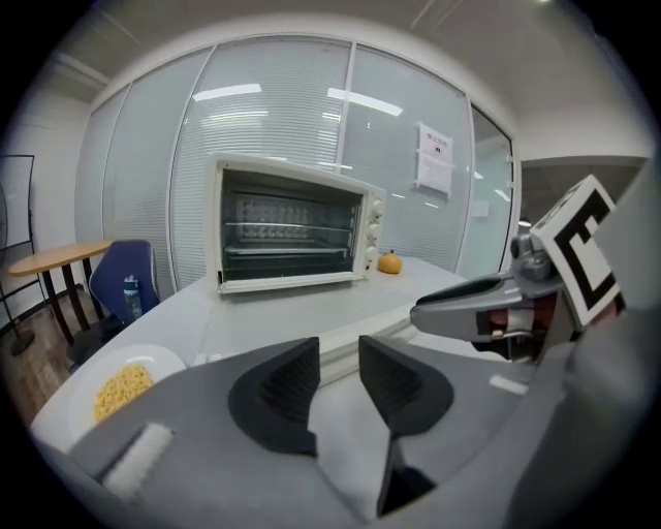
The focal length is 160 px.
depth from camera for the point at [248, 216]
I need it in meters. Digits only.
0.447
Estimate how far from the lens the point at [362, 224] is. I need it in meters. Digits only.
0.387
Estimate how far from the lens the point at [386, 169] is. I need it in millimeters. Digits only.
831
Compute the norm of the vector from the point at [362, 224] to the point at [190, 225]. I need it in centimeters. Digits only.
101.1
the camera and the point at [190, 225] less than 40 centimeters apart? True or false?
False.
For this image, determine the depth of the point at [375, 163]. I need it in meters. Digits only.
0.814
